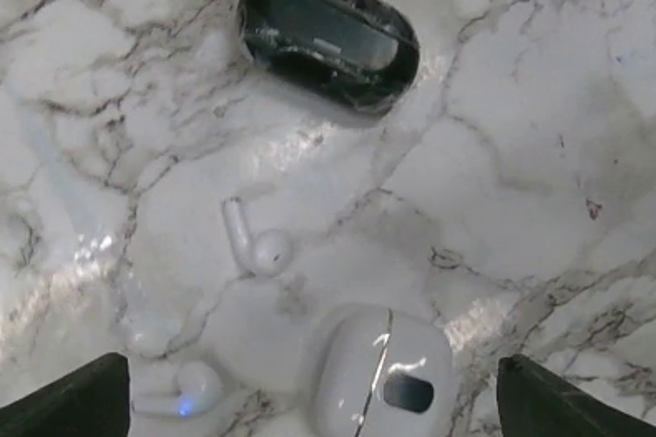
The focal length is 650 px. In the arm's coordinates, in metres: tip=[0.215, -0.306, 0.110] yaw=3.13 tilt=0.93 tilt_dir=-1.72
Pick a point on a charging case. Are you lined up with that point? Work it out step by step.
Charging case: pixel (382, 397)
Going straight down, the gripper lands at: (276, 349)
Offset right in the image ≈ 0.035 m
Offset up in the image ≈ -0.017 m
Image right, in the arm's axes = (cos(yaw), sin(yaw)) = (cos(3.13), sin(3.13)) = (-1.000, 0.012)
Image up, in the arm's axes = (-sin(yaw), cos(yaw)) = (-0.012, -1.000)
Move = offset right * image right + offset up * image up = 0.035 * (-1.000, 0.012) + (-0.017) * (-0.012, -1.000) = (-0.035, 0.017) m
Goal = tip + move = (0.215, -0.306) + (-0.035, 0.017) = (0.180, -0.289) m
Length of the move = sqrt((-0.035)^2 + 0.017^2) = 0.039 m
Lined up (within 0.02 m)? 0.039 >= 0.02, so no
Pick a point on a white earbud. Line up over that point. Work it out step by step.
White earbud: pixel (264, 255)
Going straight down, the gripper lands at: (276, 349)
Offset right in the image ≈ -0.005 m
Offset up in the image ≈ 0.034 m
Image right, in the arm's axes = (cos(yaw), sin(yaw)) = (cos(3.13), sin(3.13)) = (-1.000, 0.012)
Image up, in the arm's axes = (-sin(yaw), cos(yaw)) = (-0.012, -1.000)
Move = offset right * image right + offset up * image up = -0.005 * (-1.000, 0.012) + 0.034 * (-0.012, -1.000) = (0.005, -0.034) m
Goal = tip + move = (0.215, -0.306) + (0.005, -0.034) = (0.220, -0.340) m
Length of the move = sqrt(0.005^2 + (-0.034)^2) = 0.034 m
Already lined up (within 0.02 m)? 0.034 >= 0.02, so no
